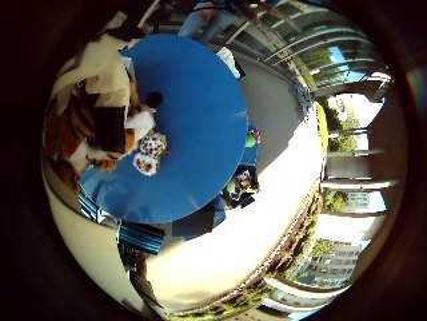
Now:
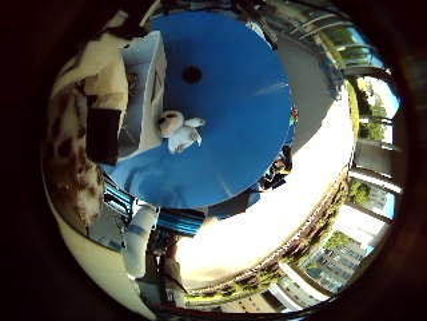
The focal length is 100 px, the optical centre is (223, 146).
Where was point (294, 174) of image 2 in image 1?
[263, 193]
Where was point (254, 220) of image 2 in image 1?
[224, 238]
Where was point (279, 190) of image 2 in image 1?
[248, 208]
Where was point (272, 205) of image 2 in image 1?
[243, 223]
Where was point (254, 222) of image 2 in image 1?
[226, 242]
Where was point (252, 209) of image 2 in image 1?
[220, 228]
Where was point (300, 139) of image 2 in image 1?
[266, 160]
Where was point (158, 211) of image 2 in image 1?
[119, 224]
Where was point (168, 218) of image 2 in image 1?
[130, 233]
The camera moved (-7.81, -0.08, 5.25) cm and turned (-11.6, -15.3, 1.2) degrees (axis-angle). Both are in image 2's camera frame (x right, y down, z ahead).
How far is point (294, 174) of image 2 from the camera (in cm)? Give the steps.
Match in image 1: (263, 193)
Lens distortion: too large to triangulate
Estimated depth: about 172.5 cm
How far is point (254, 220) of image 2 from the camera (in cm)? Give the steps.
Match in image 1: (224, 238)
Lens distortion: too large to triangulate
Estimated depth: about 151.2 cm
